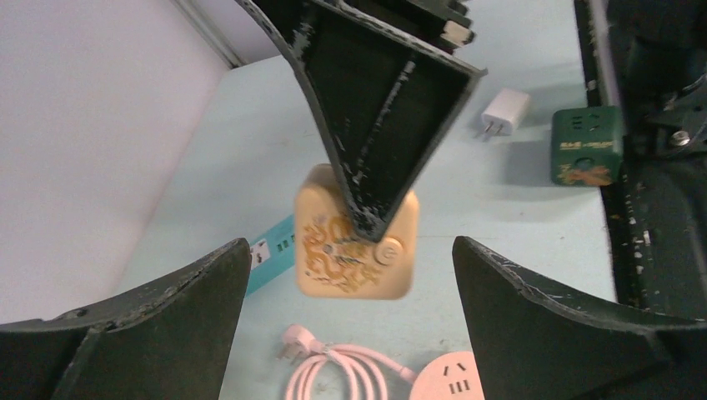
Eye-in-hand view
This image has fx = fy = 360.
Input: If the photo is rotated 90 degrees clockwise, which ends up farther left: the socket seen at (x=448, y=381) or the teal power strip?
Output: the socket
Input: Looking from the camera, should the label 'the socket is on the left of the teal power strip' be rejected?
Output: yes
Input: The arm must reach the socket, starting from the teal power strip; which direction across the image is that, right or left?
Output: right
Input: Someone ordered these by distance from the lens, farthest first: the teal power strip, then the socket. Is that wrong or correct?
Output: correct
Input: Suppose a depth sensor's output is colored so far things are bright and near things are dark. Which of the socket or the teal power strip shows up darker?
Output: the socket
